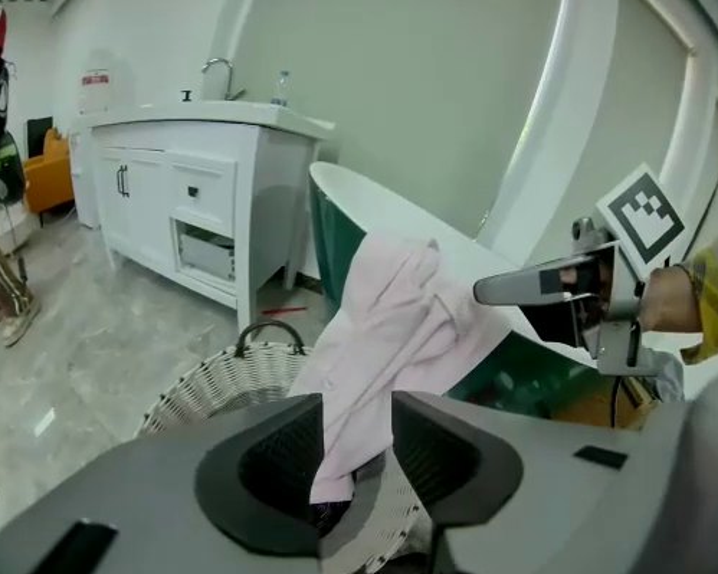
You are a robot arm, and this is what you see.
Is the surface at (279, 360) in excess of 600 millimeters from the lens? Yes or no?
No.
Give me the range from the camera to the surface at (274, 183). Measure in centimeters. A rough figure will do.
Depth: 59 centimeters.
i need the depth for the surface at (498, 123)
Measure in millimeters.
Depth: 744 millimeters.
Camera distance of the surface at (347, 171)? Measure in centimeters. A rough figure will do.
The surface at (347, 171) sits about 66 centimeters away.
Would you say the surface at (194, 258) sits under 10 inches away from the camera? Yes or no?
No.
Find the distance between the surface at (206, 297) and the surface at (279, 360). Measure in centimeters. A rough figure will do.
77 centimeters or so.
